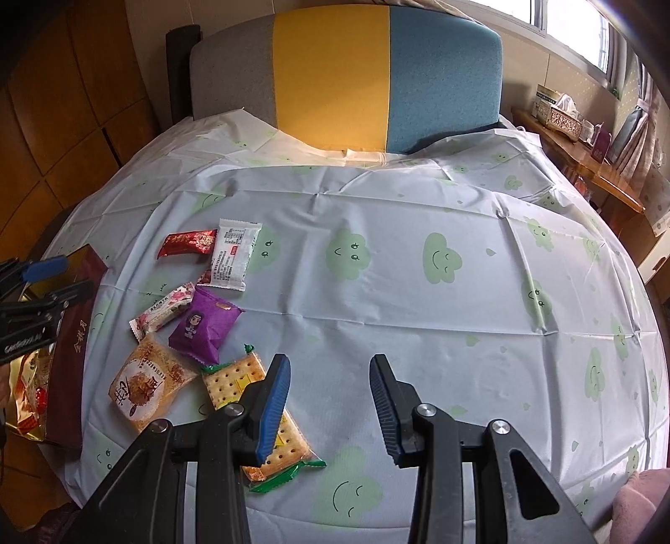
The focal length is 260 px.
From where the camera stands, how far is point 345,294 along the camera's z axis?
23.1 cm

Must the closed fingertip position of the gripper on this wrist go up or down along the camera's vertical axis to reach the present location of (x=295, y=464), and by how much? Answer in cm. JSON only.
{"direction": "down", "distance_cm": 7.9}

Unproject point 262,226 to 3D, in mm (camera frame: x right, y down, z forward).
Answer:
(-77, -77, 285)

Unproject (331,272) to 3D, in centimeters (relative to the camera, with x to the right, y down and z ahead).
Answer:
(0.2, -1.9, 24.5)

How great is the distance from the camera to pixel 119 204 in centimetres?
37.4

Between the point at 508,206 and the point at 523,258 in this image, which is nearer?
the point at 523,258

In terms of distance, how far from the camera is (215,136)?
52.5 cm

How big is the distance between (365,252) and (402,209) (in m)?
0.086

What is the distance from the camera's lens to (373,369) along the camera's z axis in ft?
0.348

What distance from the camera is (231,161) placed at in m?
0.431

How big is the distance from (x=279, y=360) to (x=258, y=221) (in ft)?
0.728

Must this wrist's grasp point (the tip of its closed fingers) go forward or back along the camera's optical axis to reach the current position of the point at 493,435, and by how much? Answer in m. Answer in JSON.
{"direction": "back", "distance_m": 0.072}

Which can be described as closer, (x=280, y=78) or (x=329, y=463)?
(x=329, y=463)

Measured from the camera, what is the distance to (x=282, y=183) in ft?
1.068

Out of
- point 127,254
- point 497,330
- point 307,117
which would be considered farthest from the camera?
point 307,117

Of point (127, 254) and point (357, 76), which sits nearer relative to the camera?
point (127, 254)

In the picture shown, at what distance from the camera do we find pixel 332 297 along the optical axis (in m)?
0.230

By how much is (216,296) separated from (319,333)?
0.100 m

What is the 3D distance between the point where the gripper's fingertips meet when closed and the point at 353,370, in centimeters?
7.0

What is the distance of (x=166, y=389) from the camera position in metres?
0.164

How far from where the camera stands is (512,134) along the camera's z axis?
1.635ft

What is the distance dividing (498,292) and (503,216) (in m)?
0.132

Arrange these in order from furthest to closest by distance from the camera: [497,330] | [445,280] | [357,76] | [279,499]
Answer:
[357,76], [445,280], [497,330], [279,499]

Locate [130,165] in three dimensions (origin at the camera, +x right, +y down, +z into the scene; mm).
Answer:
(-602, -382, 531)

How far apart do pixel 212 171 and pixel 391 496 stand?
0.483 metres

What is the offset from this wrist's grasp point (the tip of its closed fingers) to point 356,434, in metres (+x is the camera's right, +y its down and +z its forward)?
(0.019, 0.066, 0.035)

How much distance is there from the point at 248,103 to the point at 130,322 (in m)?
0.847
